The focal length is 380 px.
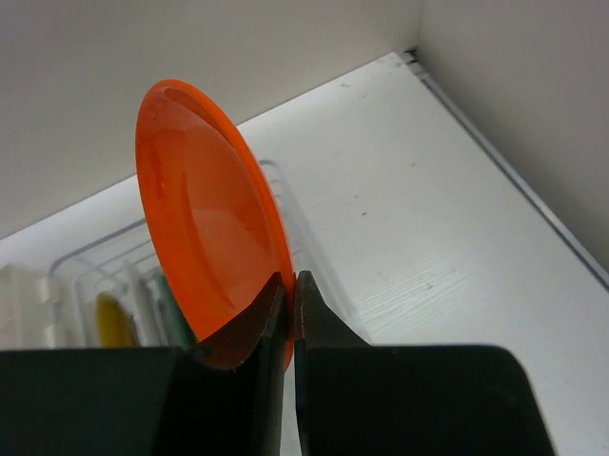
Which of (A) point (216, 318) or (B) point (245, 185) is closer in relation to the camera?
(B) point (245, 185)

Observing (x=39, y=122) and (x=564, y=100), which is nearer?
(x=564, y=100)

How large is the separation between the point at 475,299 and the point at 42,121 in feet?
1.969

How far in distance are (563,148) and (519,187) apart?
0.072 meters

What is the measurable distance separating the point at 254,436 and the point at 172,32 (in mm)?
517

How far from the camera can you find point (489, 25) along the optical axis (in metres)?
0.500

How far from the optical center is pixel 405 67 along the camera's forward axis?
2.100 ft

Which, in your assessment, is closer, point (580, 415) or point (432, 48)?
point (580, 415)

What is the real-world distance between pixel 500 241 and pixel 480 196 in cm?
7.1

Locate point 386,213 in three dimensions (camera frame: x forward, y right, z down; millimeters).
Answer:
(531, 113, -25)

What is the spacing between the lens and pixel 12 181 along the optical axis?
1.766 feet

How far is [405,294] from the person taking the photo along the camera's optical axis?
0.480 meters

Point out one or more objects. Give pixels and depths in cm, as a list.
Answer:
- orange plate (205, 209): 20.1 cm

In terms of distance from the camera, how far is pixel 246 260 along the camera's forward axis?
189 millimetres

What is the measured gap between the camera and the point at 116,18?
1.400 ft

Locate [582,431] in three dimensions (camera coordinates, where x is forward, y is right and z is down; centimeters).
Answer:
(39.4, 29.2, 21.3)

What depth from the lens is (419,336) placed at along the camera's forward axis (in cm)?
45.7

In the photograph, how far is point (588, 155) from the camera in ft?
1.480
